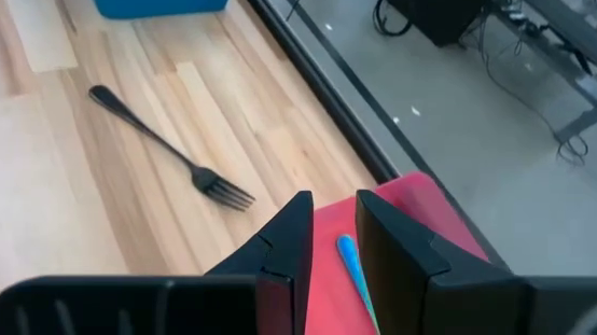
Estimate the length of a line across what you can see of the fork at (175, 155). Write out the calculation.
Actual size ≈ 20.2 cm
Edges: (90, 92), (246, 208)
Apparent size = √((246 - 90)² + (208 - 92)²) = 194 px
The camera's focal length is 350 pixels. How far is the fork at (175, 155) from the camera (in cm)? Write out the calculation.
Depth = focal length × actual size / apparent size = 350 × 20.2 / 194 = 36.4 cm
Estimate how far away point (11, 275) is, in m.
0.255
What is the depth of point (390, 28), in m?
2.250
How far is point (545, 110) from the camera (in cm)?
235.9
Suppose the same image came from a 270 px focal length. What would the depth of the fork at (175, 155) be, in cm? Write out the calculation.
Depth = focal length × actual size / apparent size = 270 × 20.2 / 194 = 28.1 cm
